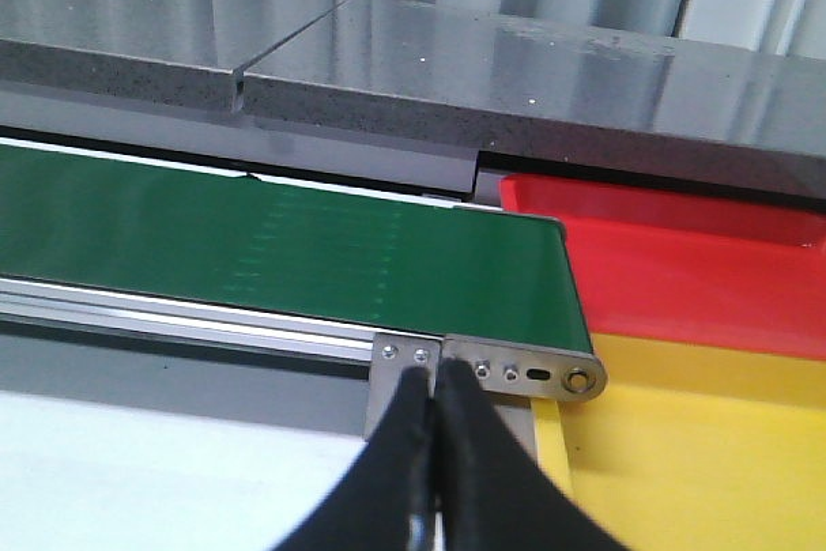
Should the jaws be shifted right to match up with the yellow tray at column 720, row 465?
yes
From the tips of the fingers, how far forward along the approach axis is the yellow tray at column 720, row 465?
0.199 metres
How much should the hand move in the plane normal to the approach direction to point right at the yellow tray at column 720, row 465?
right 0.151 metres; down 0.173 metres
